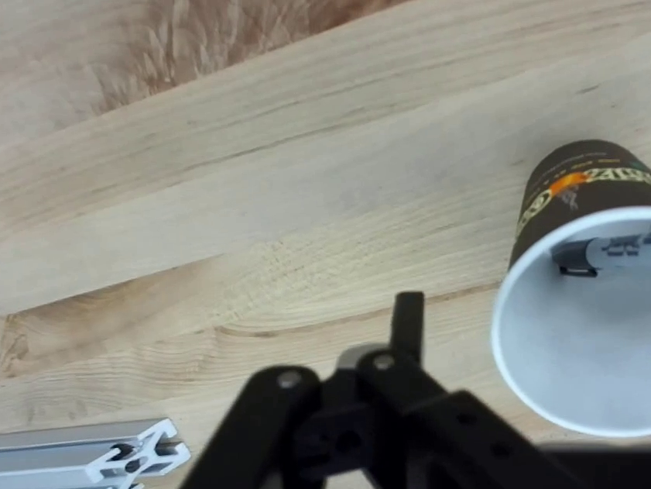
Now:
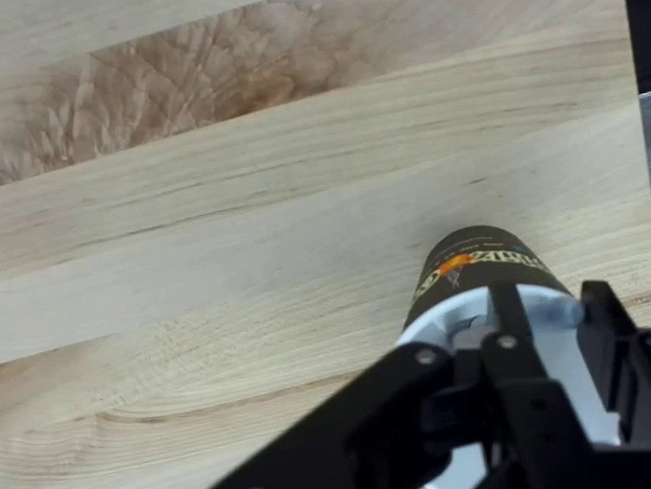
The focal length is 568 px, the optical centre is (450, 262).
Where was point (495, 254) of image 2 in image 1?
[613, 172]
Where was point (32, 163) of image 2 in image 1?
[138, 86]
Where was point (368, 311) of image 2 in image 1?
[467, 231]
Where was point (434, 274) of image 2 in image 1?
[545, 194]
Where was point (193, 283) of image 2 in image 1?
[295, 204]
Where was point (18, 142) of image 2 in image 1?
[124, 65]
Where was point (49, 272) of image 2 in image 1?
[163, 194]
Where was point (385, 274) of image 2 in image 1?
[486, 194]
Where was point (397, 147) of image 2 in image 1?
[501, 54]
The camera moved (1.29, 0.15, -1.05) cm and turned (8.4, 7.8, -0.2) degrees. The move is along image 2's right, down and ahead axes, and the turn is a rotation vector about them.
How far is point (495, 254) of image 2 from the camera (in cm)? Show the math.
In image 1: (613, 172)
Lens distortion: small
With the camera's turn undone = (613, 172) rotated by (-8.4, -7.8, 0.2) degrees = (531, 258)
Parallax in x = 531 - 495 = 36 px
Pixels from centre = 531 - 450 = 81 px
Depth = (focal length * move right - pixels from centre * move ahead) / parallax = (568 * 1.29 - 81 * (-1.05)) / 36 = (732.72 - (-85.05)) / 36 = 817.77 / 36 = 22.7 cm
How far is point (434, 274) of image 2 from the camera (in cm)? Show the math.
In image 1: (545, 194)
Lens distortion: small
With the camera's turn undone = (545, 194) rotated by (-8.4, -7.8, 0.2) degrees = (466, 278)
Parallax in x = 466 - 434 = 32 px
Pixels from centre = 466 - 450 = 16 px
Depth = (focal length * move right - pixels from centre * move ahead) / parallax = (568 * 1.29 - 16 * (-1.05)) / 32 = (732.72 - (-16.8)) / 32 = 749.52 / 32 = 23.4 cm
